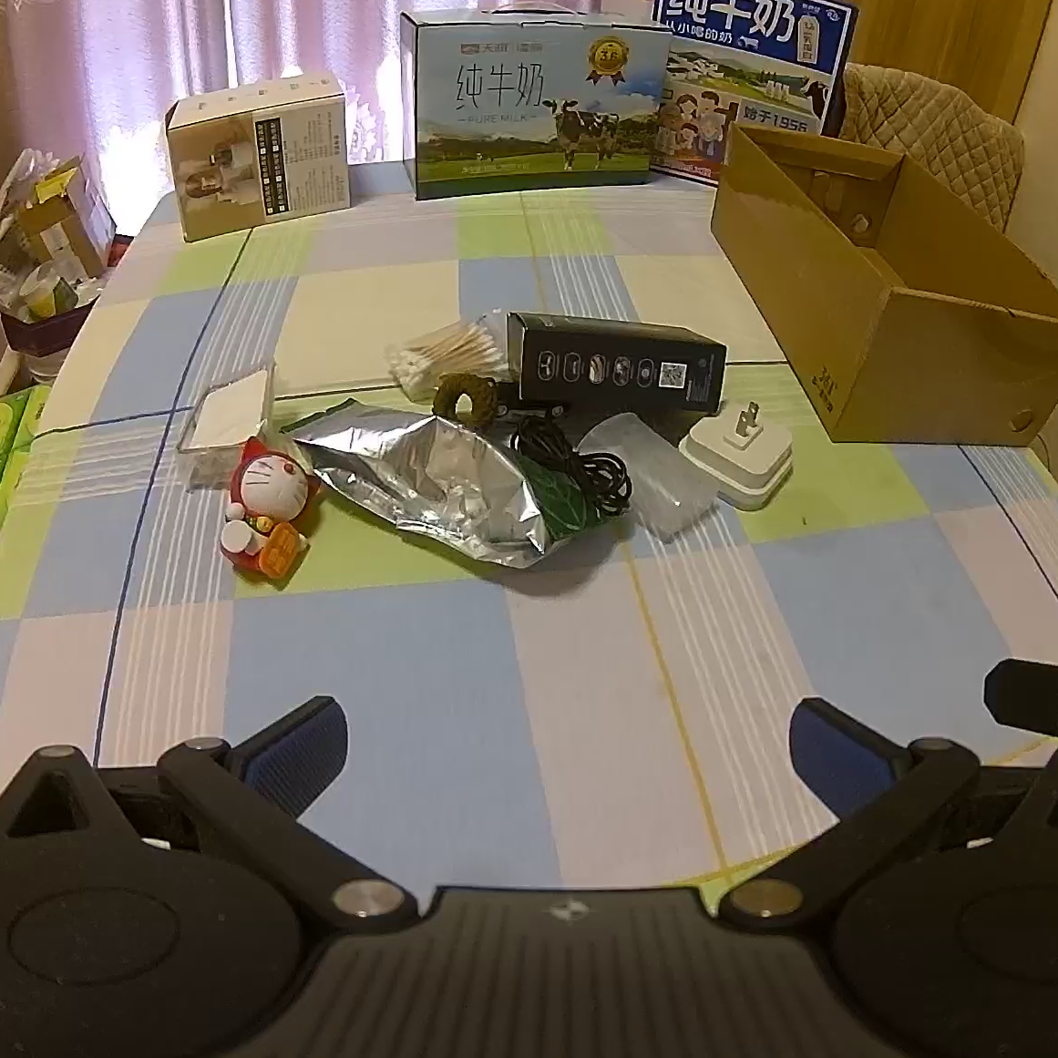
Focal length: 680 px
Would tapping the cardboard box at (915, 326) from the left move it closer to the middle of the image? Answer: no
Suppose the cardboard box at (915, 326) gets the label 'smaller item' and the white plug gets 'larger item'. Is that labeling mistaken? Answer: yes
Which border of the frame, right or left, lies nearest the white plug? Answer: right
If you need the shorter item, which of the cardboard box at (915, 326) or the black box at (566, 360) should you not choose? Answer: the cardboard box
